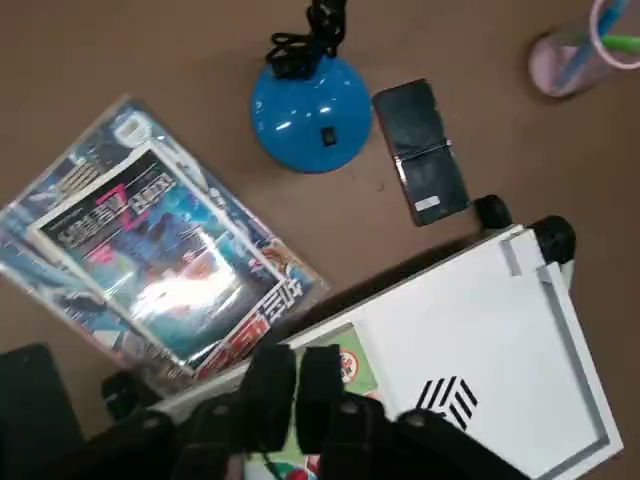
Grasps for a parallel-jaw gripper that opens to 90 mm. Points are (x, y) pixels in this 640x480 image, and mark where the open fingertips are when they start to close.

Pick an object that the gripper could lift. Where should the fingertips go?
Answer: [[309, 145], [338, 137]]

